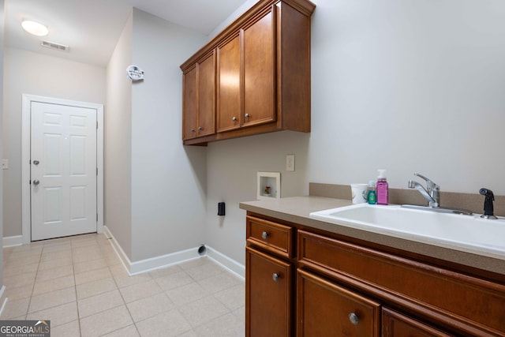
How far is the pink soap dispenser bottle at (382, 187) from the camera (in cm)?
117.6
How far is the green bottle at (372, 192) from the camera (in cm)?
121.8
